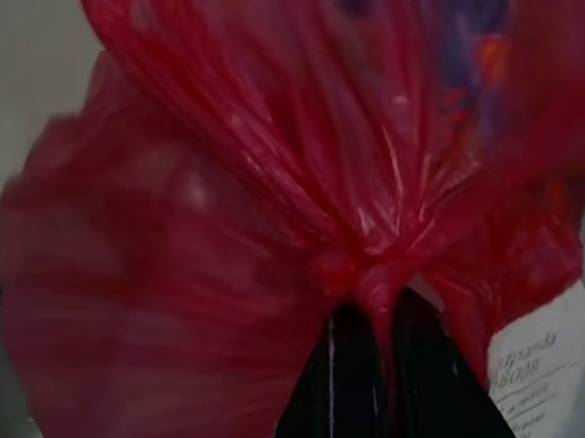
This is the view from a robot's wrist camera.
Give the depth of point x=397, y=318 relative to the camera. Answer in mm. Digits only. 97
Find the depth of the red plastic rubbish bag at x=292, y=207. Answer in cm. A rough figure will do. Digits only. 12
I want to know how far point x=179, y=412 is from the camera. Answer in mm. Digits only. 134
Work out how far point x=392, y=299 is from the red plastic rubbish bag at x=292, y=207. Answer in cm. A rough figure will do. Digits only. 3
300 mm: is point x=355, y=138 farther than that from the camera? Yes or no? No.
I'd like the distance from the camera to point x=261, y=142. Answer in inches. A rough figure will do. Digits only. 5
